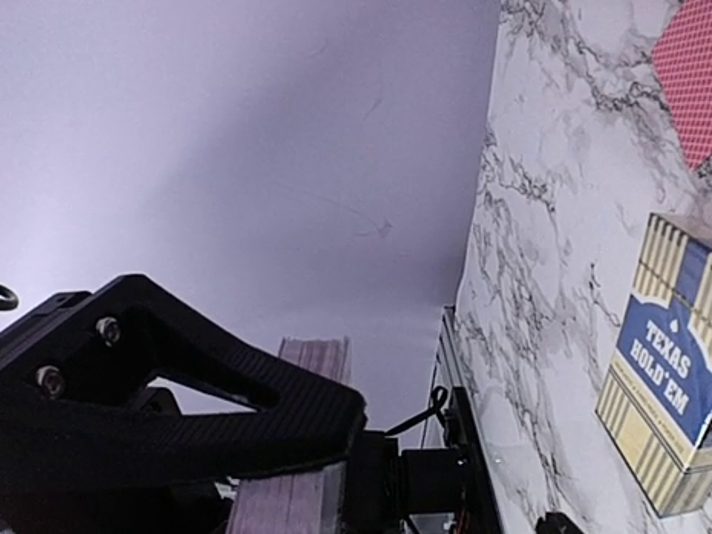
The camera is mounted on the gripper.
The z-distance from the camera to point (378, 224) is 22.3 in.
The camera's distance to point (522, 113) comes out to 14.3 in.
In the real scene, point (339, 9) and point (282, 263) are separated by 11.1 in, point to point.
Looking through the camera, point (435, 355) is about 26.1 in away.
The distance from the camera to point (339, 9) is 17.7 in.
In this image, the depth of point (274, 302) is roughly 24.4 in.
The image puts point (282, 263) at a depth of 23.4 in.
